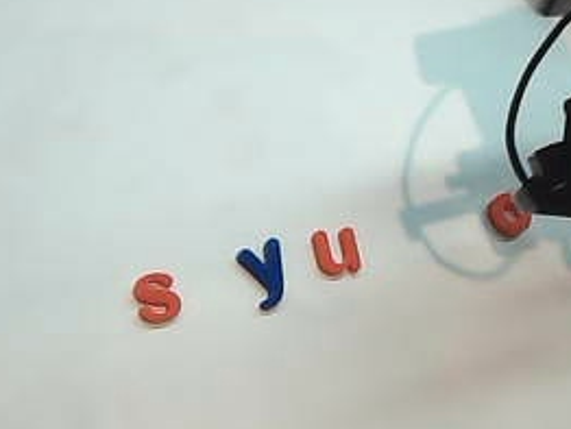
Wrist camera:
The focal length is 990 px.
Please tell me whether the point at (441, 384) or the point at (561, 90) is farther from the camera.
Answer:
The point at (561, 90).
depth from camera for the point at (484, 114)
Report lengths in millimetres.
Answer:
565 millimetres.
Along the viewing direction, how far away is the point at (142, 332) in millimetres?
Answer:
467 millimetres.
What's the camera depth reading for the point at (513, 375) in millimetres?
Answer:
508 millimetres.
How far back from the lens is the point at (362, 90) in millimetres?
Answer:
548 millimetres.
